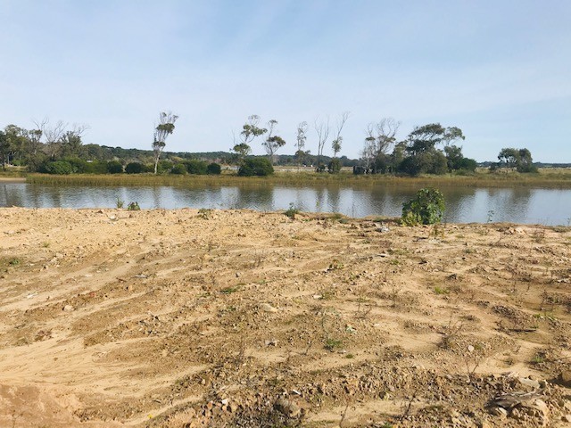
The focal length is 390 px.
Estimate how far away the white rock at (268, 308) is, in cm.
542.6
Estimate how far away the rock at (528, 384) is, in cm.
372.7
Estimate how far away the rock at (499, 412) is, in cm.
328.1
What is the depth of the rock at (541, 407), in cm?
330.9
